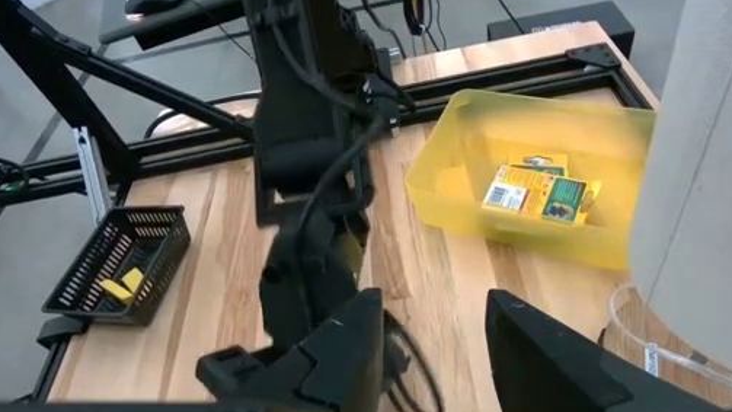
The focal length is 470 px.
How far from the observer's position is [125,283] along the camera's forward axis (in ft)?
1.88

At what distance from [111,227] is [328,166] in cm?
42.0

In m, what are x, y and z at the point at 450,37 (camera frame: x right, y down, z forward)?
(0.428, -0.849, 2.389)

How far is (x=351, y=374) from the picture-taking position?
2.62 inches

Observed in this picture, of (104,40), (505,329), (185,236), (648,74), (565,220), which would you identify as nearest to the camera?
(505,329)

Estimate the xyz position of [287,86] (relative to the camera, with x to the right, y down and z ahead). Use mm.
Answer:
(-53, -81, 326)

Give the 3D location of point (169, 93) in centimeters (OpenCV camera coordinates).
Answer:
(-26.2, -14.9, 64.8)

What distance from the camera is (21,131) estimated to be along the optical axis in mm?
2590

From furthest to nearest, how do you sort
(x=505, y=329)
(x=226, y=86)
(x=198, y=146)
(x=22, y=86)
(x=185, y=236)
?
(x=22, y=86), (x=226, y=86), (x=198, y=146), (x=185, y=236), (x=505, y=329)

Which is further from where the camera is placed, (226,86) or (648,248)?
(226,86)

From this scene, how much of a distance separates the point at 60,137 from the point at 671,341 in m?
2.80

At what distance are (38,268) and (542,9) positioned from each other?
257.3 cm

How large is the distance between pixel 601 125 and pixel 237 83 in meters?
2.10

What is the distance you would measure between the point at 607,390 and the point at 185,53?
2.98 m

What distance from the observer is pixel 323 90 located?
32.2 cm

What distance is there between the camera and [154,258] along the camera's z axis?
55.9cm

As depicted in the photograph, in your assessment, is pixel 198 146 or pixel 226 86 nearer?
pixel 198 146

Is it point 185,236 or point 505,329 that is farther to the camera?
point 185,236

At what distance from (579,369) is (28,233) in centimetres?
246.4

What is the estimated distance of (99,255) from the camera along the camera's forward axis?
0.59 m

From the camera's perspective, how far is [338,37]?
1.923ft

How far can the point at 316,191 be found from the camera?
0.31 m

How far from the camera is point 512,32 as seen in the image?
75.73 inches
